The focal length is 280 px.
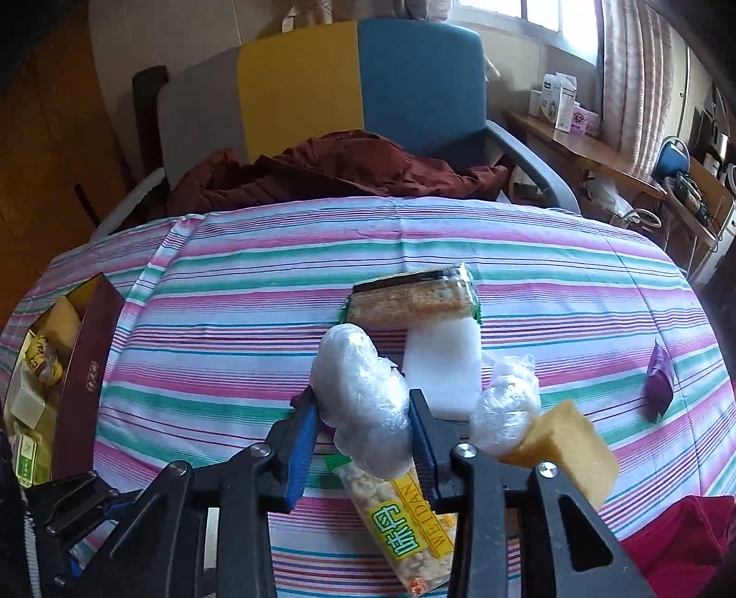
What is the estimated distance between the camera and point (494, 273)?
26.5 centimetres

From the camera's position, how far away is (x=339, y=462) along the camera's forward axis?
16.0cm

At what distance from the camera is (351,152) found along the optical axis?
420 millimetres

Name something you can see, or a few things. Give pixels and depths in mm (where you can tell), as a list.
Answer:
- cluttered side desk (598, 152)
- striped tablecloth (275, 285): 272 mm
- armchair (414, 92): 602 mm
- yellow sponge block (571, 444): 115 mm

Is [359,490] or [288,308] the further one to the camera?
[288,308]

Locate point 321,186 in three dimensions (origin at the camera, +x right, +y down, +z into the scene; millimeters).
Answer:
(-64, -214, 409)

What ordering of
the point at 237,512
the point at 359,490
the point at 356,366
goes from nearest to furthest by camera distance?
1. the point at 237,512
2. the point at 356,366
3. the point at 359,490

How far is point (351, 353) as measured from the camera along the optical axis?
0.10 meters

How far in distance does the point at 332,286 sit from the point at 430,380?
0.433 feet

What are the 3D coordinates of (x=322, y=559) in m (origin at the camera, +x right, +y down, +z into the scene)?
(-0.024, 0.147, 0.128)

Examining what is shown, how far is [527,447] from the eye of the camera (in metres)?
0.13

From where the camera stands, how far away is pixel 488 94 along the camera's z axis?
2.492 feet

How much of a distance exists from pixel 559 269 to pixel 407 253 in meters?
0.18

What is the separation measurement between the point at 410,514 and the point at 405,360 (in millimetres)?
105

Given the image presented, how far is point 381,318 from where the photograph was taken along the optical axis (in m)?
0.21

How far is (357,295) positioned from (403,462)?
0.497 feet

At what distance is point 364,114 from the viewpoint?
2.162 feet

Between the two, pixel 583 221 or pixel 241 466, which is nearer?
pixel 241 466
